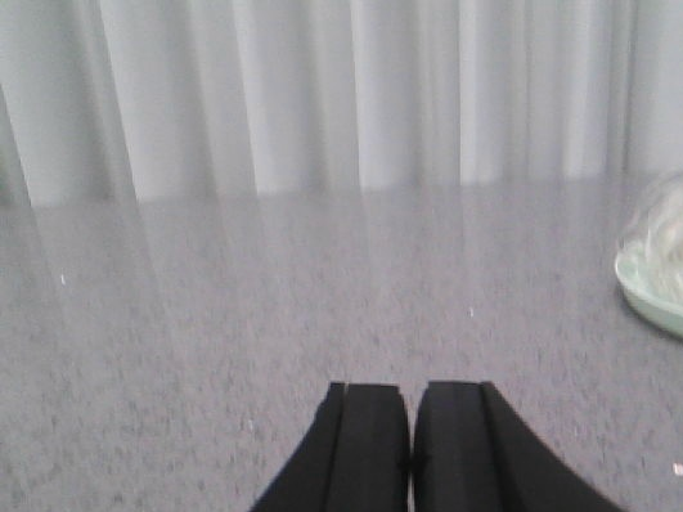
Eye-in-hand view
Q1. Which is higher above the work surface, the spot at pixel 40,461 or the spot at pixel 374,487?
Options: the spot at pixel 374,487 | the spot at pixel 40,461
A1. the spot at pixel 374,487

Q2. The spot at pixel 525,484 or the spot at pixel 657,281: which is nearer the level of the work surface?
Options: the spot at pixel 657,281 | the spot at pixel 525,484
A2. the spot at pixel 657,281

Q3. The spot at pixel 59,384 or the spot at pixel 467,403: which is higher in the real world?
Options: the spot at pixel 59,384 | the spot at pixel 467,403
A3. the spot at pixel 467,403

